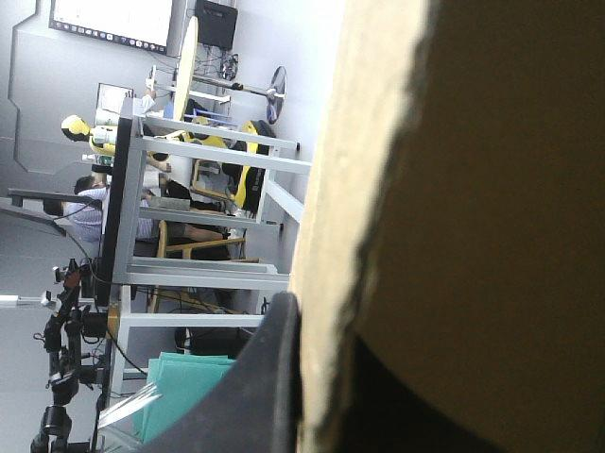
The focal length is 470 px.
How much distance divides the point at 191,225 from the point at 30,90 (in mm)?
2748

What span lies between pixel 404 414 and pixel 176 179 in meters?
3.899

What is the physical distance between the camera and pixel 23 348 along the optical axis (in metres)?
3.487

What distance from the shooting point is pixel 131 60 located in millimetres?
5045

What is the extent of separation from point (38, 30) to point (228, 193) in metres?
2.898

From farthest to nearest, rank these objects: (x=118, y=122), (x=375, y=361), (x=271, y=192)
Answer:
(x=271, y=192) → (x=118, y=122) → (x=375, y=361)

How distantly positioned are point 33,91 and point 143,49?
1.207 m

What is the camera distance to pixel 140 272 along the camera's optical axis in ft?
6.138

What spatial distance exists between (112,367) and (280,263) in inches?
50.84

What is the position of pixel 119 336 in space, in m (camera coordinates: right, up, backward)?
(-0.713, -0.532, -1.875)

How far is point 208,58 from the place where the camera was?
196.39 inches

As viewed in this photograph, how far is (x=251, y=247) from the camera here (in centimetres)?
364.7

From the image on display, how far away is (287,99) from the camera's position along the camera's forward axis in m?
3.234

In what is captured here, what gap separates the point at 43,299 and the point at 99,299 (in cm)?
20.0

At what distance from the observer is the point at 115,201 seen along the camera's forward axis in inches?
68.79

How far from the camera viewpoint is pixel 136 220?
1.889m

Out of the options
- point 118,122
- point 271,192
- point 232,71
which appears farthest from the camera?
point 232,71

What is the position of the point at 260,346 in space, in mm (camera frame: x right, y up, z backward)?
(-7, -27, -88)

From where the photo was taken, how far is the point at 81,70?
497.9 centimetres

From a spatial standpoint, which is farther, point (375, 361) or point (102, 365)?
point (102, 365)

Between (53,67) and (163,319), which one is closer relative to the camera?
(163,319)

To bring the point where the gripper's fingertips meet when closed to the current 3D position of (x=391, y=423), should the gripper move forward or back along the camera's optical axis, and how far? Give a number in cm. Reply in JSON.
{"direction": "back", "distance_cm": 5.6}

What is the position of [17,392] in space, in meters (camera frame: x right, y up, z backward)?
(-1.905, -1.284, -3.198)

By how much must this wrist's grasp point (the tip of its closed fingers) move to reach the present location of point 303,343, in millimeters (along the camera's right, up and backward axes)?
(-1, 2, 23)

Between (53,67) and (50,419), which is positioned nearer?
(50,419)

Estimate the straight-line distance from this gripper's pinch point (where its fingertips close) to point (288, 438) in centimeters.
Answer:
5.9

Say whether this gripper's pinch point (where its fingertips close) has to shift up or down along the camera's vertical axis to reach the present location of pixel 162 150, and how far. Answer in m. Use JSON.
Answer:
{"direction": "up", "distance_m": 0.232}
